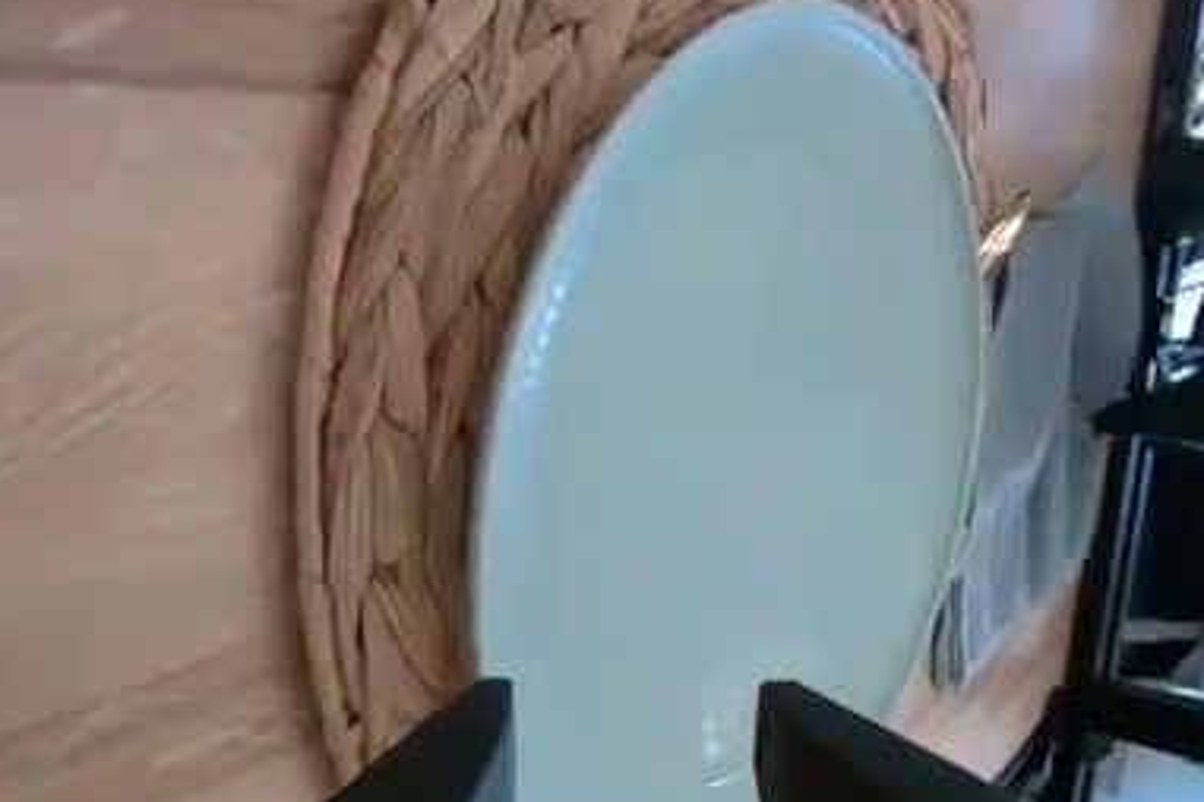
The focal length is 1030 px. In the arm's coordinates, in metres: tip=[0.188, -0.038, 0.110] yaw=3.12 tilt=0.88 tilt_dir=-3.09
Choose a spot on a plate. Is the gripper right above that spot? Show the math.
Plate: at (722, 500)
Where the gripper would land: (112, 541)
Error right in the picture ≈ 0.181 m
Error up in the picture ≈ -0.024 m, ignoring height (the point only appears above the landing spot because of the viewpoint)
Picture right, in the arm's axes = (cos(yaw), sin(yaw)) = (cos(3.12), sin(3.12)) = (-1.000, 0.022)
Picture up, in the arm's axes = (-sin(yaw), cos(yaw)) = (-0.022, -1.000)
Move = error right * picture right + error up * picture up = 0.181 * (-1.000, 0.022) + (-0.024) * (-0.022, -1.000) = (-0.180, 0.028) m
New position = tip + move = (0.188, -0.038) + (-0.180, 0.028) = (0.008, -0.010) m
Distance to move = sqrt((-0.180)^2 + 0.028^2) = 0.182 m
Lined up (within 0.02 m)? 0.182 >= 0.02, so no
